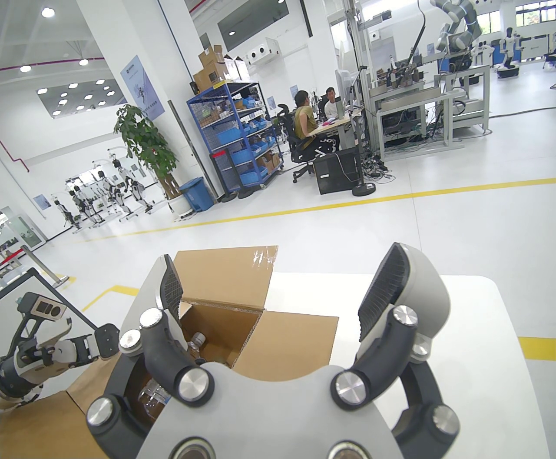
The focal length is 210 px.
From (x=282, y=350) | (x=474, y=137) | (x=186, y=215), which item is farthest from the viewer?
(x=186, y=215)

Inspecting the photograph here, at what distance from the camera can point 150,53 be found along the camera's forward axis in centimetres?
290.2

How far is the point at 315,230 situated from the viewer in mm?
1988

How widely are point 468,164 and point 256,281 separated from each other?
8.662ft

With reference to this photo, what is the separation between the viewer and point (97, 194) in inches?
210.23

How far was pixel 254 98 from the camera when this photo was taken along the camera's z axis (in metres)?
3.986

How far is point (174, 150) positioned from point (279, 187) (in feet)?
6.247

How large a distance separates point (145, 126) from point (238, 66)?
1944 millimetres

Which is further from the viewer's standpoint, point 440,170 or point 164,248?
point 164,248

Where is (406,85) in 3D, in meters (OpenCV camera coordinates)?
(1.880, -2.011, 2.781)

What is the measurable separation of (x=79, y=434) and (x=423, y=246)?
1.666 metres

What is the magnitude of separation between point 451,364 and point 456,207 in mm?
1703

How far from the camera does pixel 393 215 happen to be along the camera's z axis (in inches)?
68.49

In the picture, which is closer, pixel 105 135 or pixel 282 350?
pixel 282 350

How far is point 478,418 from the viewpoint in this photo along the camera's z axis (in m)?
0.245

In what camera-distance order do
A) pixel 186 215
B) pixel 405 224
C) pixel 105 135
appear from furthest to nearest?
pixel 105 135
pixel 186 215
pixel 405 224

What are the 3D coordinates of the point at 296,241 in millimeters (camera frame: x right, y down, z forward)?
(221, 120, 1951)

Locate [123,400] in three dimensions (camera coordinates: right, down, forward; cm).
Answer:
(-4.9, 5.6, 6.6)

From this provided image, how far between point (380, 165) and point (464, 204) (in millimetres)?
1192

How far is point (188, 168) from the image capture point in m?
3.684

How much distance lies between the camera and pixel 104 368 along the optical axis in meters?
0.353

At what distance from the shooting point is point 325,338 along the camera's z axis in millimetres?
254

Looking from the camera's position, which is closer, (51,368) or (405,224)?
(51,368)
